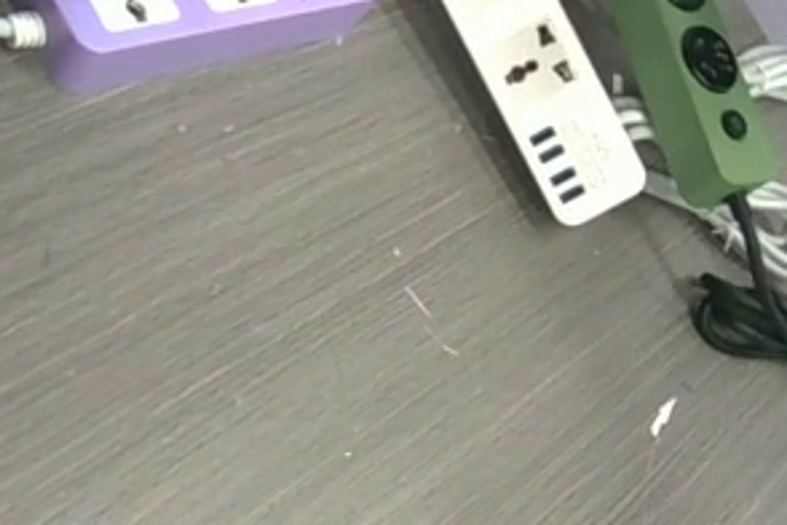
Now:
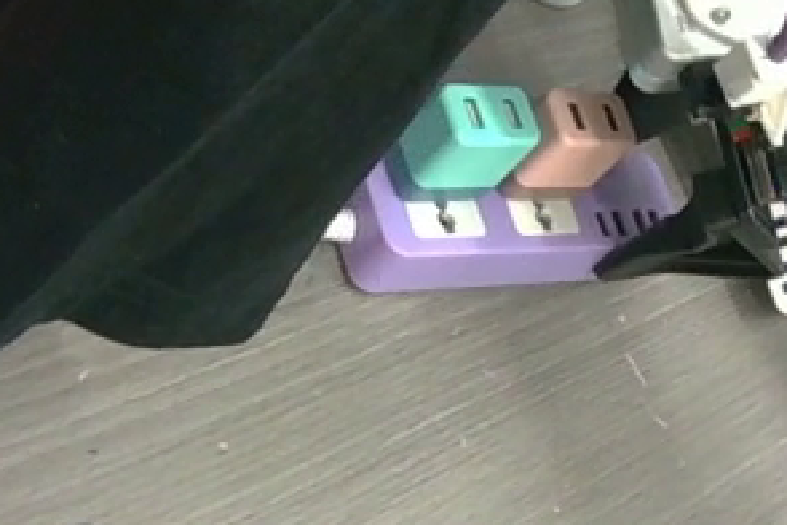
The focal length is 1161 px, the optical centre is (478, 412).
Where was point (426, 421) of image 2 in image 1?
[195, 386]
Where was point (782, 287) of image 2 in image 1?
[560, 198]
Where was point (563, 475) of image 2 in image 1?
[351, 419]
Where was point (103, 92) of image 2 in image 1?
out of view
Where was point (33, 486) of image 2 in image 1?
out of view
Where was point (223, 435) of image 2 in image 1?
out of view
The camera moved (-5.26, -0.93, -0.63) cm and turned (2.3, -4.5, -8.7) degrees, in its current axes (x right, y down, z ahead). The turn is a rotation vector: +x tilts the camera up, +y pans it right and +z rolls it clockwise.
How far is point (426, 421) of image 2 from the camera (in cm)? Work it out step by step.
In image 1: (195, 386)
Lens distortion: small
Without the rotation = (195, 386) rotated by (-2.3, 4.5, 8.7) degrees = (293, 398)
Parallax in x = 293 − 426 = -133 px
Pixels from centre = 293 − 478 = -185 px
Depth = (focal length × move right − pixels from centre × move ahead) ÷ parallax = (1161 × (-5.26) − (-185) × (-0.63)) ÷ (-133) = (-6106.86 − 116.55) ÷ (-133) = -6223.41 ÷ (-133) = 46.8 cm
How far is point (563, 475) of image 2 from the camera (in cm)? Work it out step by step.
In image 1: (351, 419)
Lens distortion: small
Without the rotation = (351, 419) rotated by (-2.3, 4.5, 8.7) degrees = (439, 453)
Parallax in x = 439 − 563 = -124 px
Pixels from centre = 439 − 478 = -39 px
Depth = (focal length × move right − pixels from centre × move ahead) ÷ parallax = (1161 × (-5.26) − (-39) × (-0.63)) ÷ (-124) = (-6106.86 − 24.57) ÷ (-124) = -6131.43 ÷ (-124) = 49.4 cm
